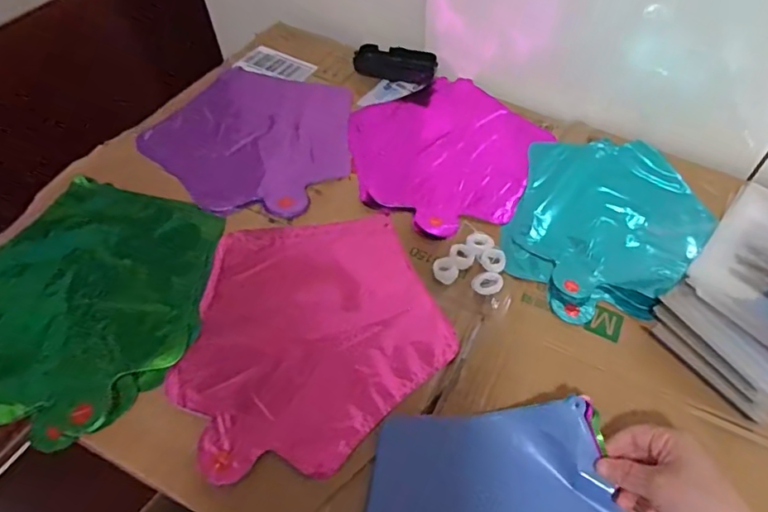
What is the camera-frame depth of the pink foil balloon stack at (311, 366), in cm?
48.2
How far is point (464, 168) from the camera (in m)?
0.636
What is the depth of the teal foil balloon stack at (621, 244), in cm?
57.9
